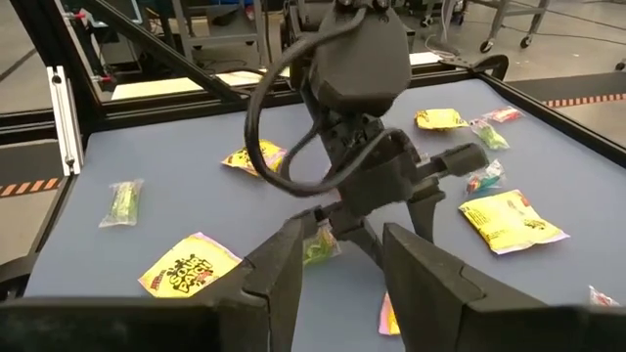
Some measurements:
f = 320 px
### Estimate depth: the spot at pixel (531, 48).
3.424m

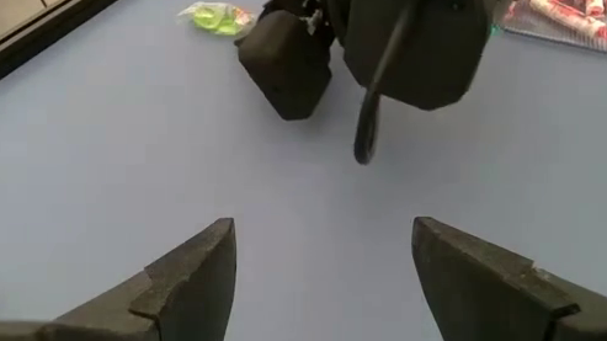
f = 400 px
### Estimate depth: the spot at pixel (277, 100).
0.253m

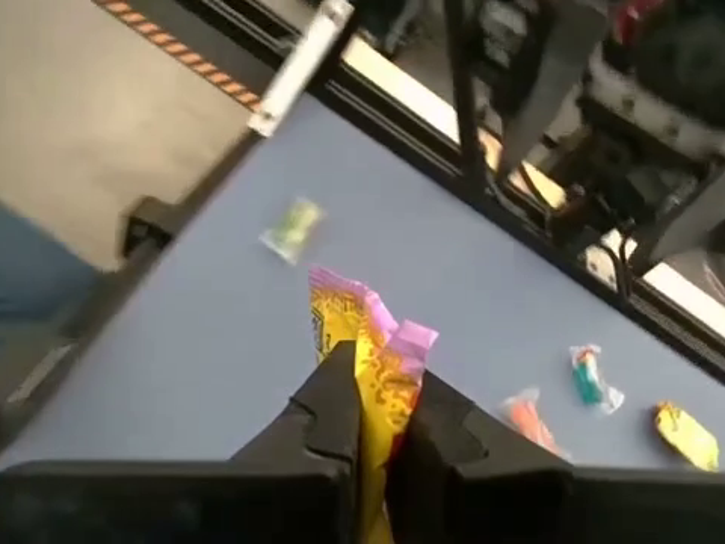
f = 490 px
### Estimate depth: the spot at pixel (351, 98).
0.553m

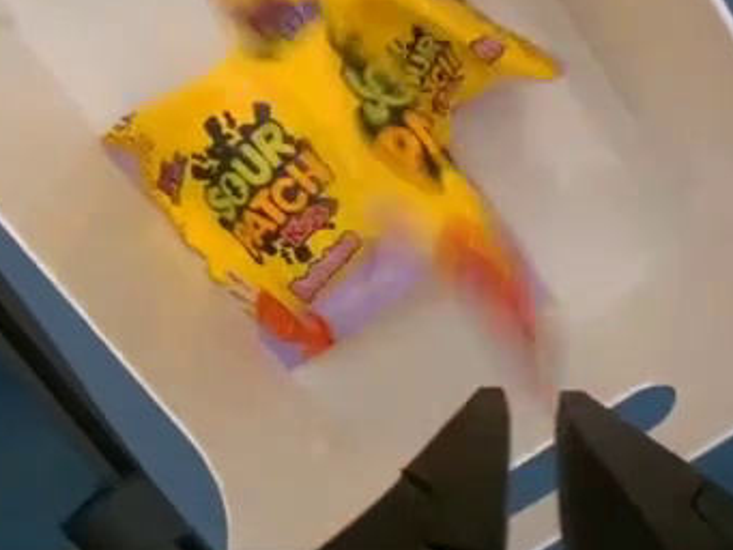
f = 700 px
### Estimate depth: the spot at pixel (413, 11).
0.153m

